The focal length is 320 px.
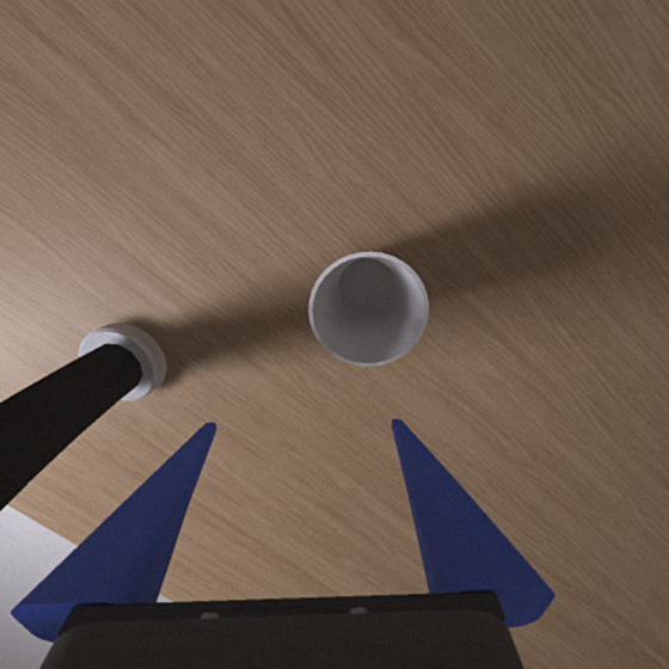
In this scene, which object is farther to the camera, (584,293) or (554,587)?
(554,587)

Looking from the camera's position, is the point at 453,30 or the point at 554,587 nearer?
the point at 453,30

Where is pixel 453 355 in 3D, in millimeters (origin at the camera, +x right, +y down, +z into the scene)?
(125, 22, 340)

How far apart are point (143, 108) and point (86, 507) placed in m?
0.53

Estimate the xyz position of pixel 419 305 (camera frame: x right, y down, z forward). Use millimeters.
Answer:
(64, -22, 241)

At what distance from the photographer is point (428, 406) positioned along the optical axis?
36.5 centimetres

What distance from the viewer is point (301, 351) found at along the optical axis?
0.35 metres

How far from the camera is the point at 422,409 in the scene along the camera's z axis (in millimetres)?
367

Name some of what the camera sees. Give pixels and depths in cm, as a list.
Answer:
- cup (368,308): 32.6 cm

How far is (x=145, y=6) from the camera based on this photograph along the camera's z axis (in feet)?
0.84

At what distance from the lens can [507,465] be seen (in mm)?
384

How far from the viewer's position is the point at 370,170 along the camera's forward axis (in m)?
0.28

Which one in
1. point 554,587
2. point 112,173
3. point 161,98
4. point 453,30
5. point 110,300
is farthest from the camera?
point 554,587

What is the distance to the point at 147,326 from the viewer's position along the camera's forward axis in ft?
1.18

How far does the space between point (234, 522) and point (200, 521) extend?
5.1 centimetres

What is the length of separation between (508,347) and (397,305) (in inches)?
5.16

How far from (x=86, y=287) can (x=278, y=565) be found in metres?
0.46

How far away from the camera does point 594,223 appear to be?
285 millimetres
